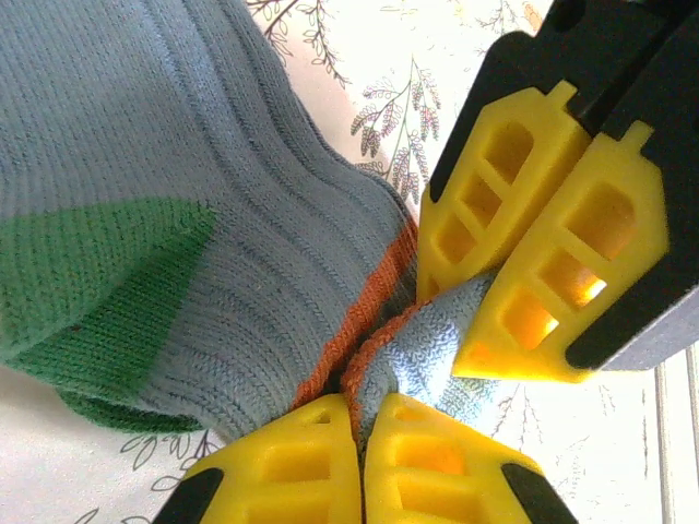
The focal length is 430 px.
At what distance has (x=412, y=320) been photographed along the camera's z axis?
0.10 m

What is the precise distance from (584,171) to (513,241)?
2.0 centimetres

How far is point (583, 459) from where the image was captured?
0.15 metres

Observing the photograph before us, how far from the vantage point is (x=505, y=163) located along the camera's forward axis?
0.282ft

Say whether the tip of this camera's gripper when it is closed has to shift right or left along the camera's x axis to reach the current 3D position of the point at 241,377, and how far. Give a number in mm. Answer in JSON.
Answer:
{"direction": "left", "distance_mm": 23}

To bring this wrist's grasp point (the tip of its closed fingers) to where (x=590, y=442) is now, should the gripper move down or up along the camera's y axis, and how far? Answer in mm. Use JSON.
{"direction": "down", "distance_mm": 34}

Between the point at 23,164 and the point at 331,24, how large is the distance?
0.362 ft

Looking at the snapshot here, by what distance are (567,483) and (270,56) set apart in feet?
0.55

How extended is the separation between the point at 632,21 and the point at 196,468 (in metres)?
0.09

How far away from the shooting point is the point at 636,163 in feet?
0.20

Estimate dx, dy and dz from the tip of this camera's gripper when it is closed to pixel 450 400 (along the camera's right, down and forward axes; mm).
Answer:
(20, -3, 3)

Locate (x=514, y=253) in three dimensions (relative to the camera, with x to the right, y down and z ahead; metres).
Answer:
(0.031, -0.002, 0.081)

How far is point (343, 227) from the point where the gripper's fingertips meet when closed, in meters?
0.05

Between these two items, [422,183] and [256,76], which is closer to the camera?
[256,76]

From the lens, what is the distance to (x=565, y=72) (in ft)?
0.23

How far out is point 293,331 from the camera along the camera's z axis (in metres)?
0.09

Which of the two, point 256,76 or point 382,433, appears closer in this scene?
point 382,433

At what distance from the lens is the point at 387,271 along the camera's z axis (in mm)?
110

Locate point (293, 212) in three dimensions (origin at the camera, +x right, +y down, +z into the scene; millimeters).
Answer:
(-15, -13, 107)

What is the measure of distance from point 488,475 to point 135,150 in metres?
0.10

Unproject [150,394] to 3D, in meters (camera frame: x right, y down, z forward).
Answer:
(-0.038, 0.025, 0.080)

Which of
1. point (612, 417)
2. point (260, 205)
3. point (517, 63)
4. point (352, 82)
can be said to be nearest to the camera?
point (517, 63)

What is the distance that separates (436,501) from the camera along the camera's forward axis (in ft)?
0.19

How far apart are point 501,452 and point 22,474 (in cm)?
8.5

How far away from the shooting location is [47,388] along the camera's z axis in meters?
0.08

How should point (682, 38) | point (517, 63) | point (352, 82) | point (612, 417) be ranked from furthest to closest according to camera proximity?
1. point (612, 417)
2. point (352, 82)
3. point (517, 63)
4. point (682, 38)

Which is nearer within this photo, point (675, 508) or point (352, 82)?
point (352, 82)
